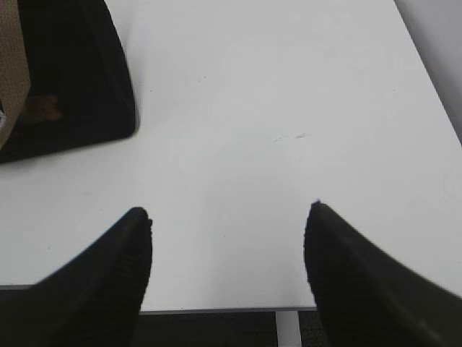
Is the tan strap inside 100 mm of the manipulator's finger tips? (yes/no)
=> No.
